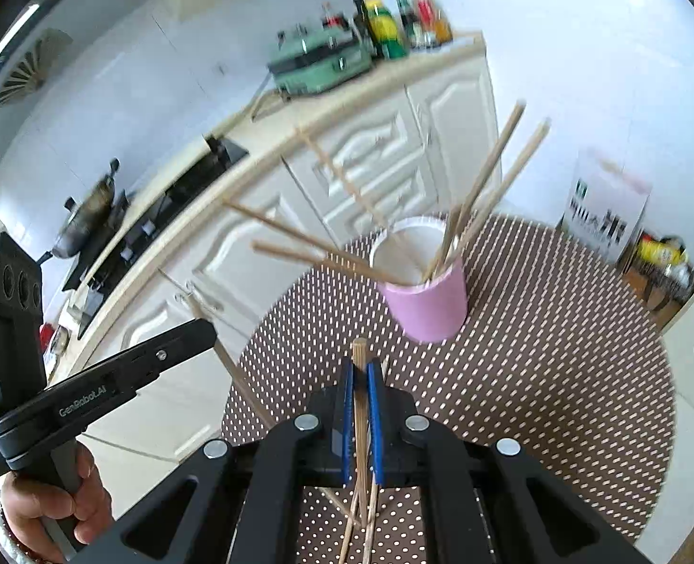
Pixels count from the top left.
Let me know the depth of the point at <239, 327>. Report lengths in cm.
Around 85.4 cm
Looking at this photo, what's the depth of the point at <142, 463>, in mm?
Around 903 mm
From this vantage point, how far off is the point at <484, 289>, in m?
Around 0.318 m
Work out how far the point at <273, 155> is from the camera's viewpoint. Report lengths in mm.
Around 624 mm
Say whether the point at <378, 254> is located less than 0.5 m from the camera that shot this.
Yes
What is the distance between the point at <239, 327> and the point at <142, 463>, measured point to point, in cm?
Around 92.0 cm
